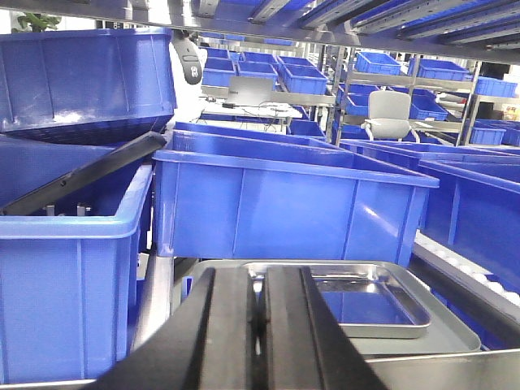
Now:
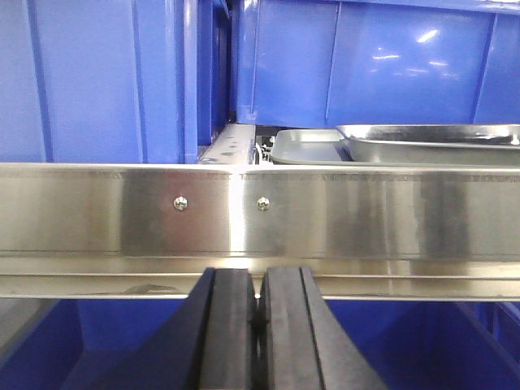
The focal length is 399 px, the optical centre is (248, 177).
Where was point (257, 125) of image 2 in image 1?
[176, 258]
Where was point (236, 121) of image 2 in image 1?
[157, 254]
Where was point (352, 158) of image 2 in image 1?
hidden
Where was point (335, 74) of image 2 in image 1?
[240, 218]
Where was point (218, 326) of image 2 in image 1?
on the gripper
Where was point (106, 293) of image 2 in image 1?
out of view
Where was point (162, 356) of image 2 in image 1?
on the gripper
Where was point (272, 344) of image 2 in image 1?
on the gripper
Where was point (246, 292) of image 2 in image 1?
on the gripper
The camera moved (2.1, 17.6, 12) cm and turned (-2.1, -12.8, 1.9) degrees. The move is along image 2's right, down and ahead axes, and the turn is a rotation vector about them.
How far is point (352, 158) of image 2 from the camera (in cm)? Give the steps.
Match in image 1: hidden, so can't triangulate
Depth: about 35.8 cm
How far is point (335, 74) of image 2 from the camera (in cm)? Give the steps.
Match in image 1: (240, 218)
Lens distortion: small
With the camera's turn undone = (240, 218) rotated by (2.1, 12.8, -1.9) degrees = (331, 203)
Parallax in y = 203 - 74 = 129 px
Pixels from centre = 203 - 177 = 26 px
Depth = (focal length * move down - pixels from centre * move ahead) / parallax = (399 * 17.6 - 26 * 12) / 129 = (7022.4 - 312) / 129 = 6710.4 / 129 = 52.0 cm
